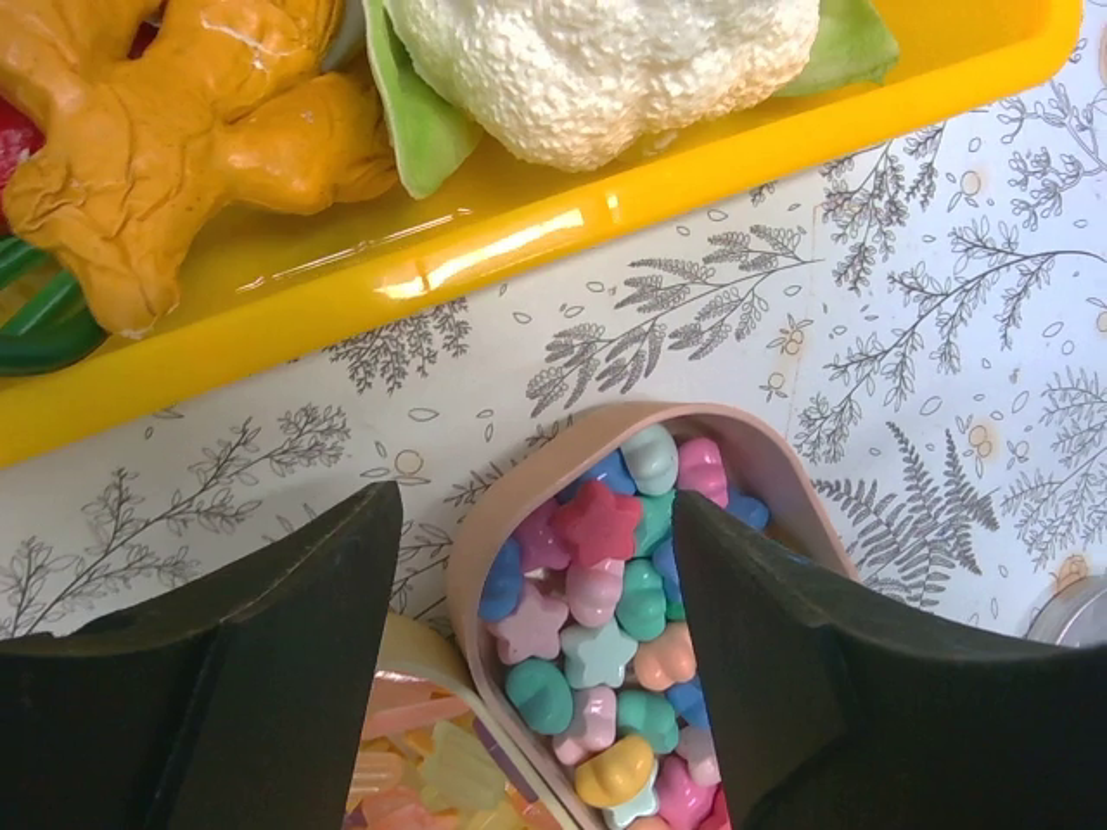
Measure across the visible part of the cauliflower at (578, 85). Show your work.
Actual span ≈ 8.3 cm
Opposite edges: (431, 85), (784, 85)
Span in pixels = 784 − 431 = 353 px
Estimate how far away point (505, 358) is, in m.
0.197
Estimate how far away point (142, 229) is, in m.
0.115
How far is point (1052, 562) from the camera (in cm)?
27.4
